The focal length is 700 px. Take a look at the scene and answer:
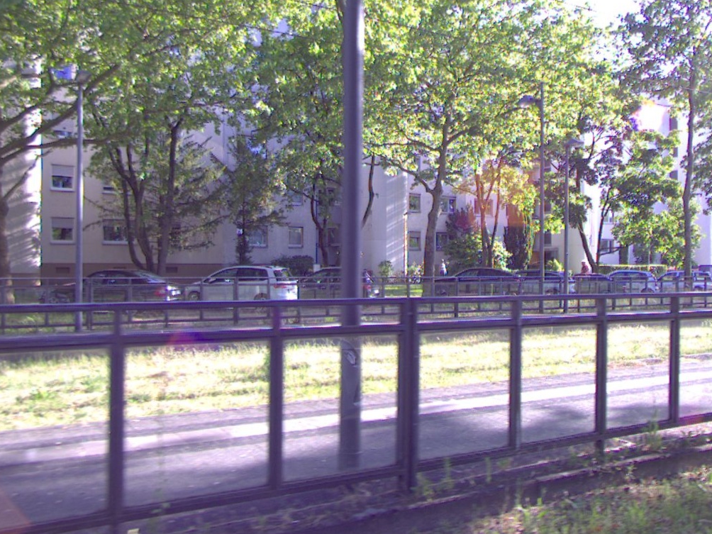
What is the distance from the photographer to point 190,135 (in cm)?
4275

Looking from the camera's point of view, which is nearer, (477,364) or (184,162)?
(477,364)

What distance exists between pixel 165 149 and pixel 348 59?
120ft

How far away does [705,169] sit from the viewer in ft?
128

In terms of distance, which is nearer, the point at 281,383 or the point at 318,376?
the point at 281,383

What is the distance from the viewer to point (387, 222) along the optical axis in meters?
46.4

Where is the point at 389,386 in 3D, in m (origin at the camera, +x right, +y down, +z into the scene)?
(0.39, 1.32, 8.02)

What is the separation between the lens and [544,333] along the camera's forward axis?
45.9 ft

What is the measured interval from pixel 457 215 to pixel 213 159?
19451 millimetres

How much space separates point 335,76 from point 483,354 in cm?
751

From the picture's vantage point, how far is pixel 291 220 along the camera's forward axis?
47145 mm

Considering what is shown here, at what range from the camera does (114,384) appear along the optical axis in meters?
8.11

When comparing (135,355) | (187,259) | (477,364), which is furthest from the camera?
(187,259)

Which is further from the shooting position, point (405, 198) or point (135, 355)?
point (405, 198)

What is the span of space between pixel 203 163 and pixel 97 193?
619cm

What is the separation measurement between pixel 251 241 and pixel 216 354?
34891 mm

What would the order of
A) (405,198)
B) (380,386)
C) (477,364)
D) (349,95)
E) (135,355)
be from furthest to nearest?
(405,198) > (135,355) > (477,364) > (380,386) > (349,95)

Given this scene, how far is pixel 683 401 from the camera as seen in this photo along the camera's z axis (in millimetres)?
5808

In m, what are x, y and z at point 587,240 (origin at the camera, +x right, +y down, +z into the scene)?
(19.67, -2.18, 58.93)

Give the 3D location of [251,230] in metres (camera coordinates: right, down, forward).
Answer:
(-6.82, -2.30, 45.71)

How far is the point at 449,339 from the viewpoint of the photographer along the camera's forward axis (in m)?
12.9

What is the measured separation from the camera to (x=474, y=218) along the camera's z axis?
53759 mm

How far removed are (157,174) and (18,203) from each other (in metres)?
7.76
